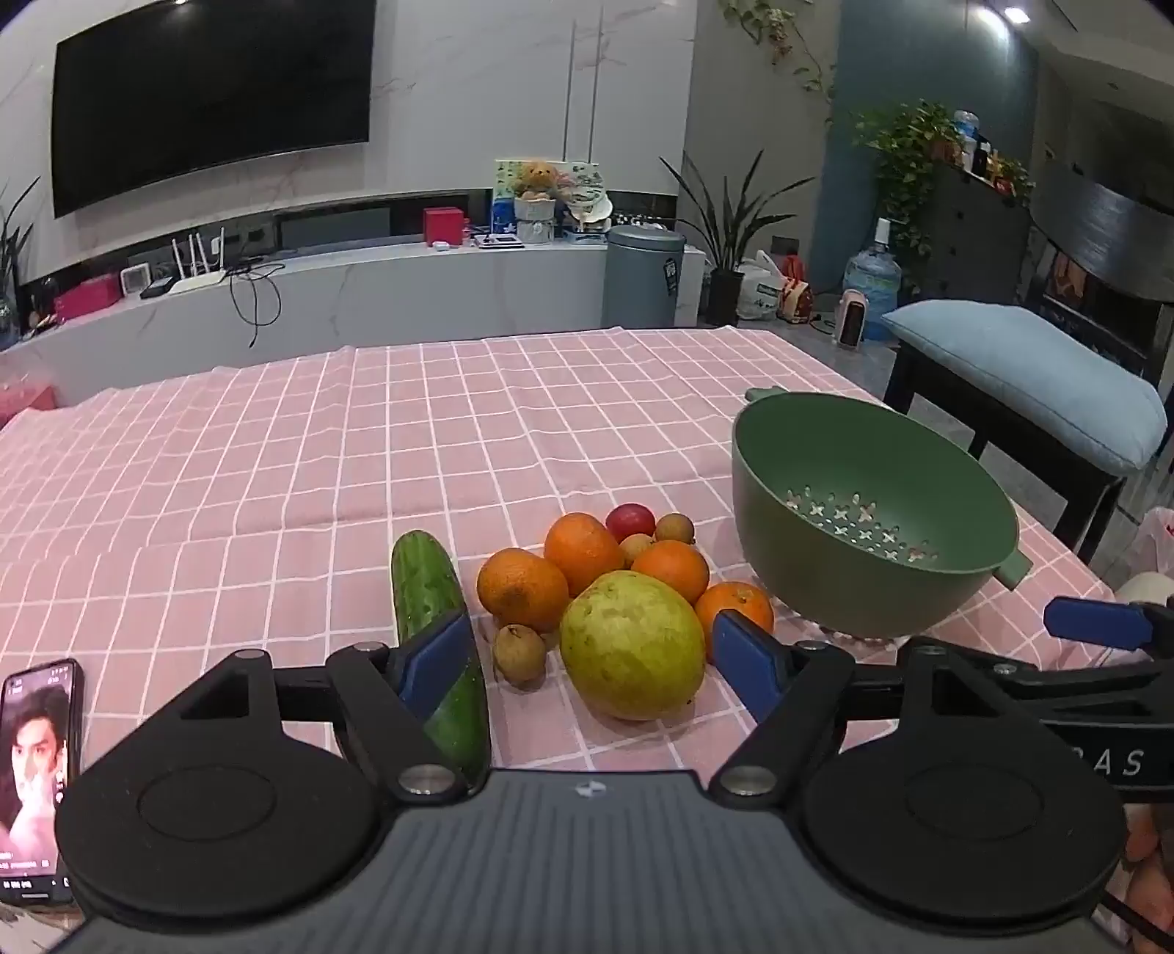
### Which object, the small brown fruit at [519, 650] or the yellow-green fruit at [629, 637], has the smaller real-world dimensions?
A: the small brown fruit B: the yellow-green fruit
A

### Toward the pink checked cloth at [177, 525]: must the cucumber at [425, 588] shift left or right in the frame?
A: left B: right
A

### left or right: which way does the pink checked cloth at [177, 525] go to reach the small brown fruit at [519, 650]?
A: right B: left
A

